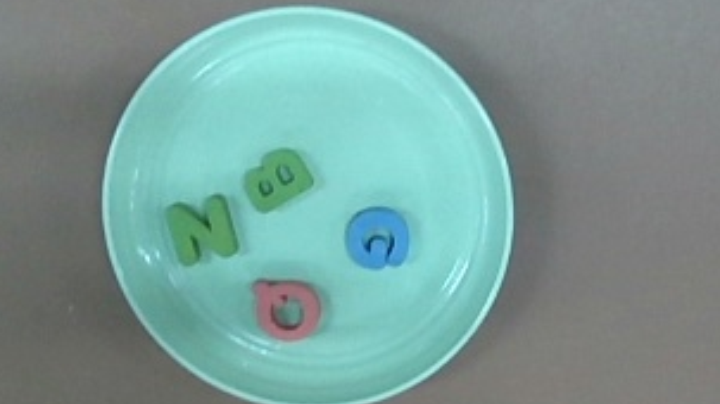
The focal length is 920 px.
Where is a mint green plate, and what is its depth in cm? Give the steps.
Location: (326, 84)
Endpoints: (162, 63), (452, 354)
Apparent size = √((452 - 162)² + (354 - 63)²) = 411 px
Physical size ≈ 19.7 cm
Distance from the camera = focal length · physical size / apparent size = 920 · 19.7 / 411 = 44.1 cm
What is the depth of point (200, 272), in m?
0.471
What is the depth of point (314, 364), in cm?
47.9
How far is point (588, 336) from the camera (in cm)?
48.3
